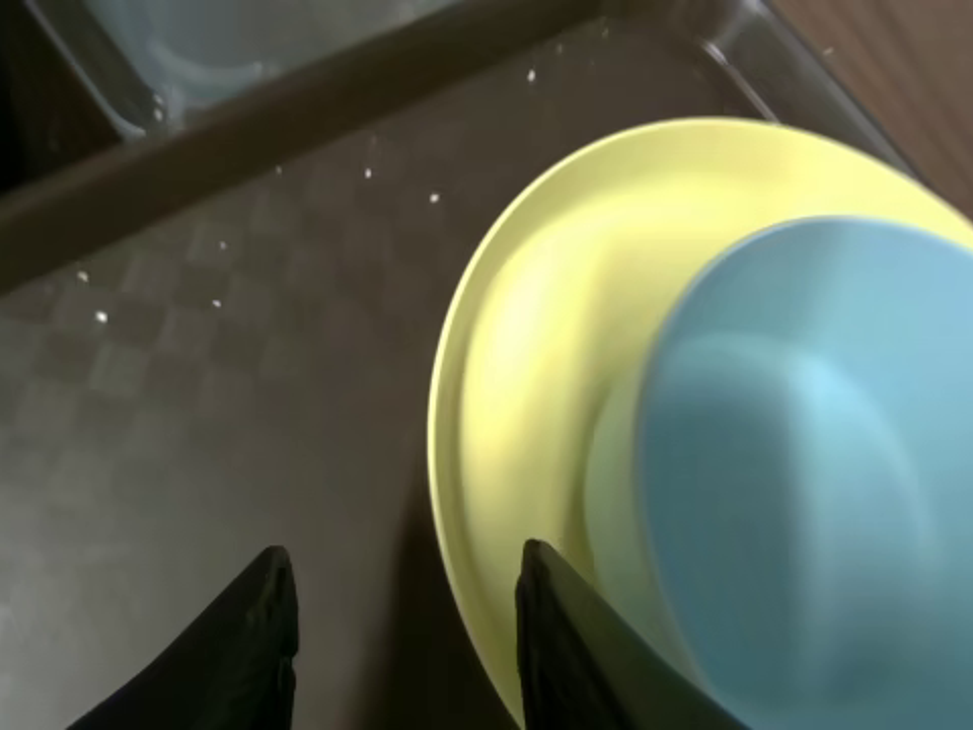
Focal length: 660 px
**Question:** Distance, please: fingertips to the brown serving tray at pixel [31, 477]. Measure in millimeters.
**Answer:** 95 mm

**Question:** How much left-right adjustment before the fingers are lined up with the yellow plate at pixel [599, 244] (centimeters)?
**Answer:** 5.4 cm right

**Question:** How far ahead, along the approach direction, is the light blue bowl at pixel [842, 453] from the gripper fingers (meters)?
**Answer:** 0.070 m

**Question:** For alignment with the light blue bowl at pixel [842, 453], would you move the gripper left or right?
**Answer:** Right

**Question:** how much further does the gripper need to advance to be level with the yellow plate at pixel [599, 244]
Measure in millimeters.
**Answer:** 101 mm

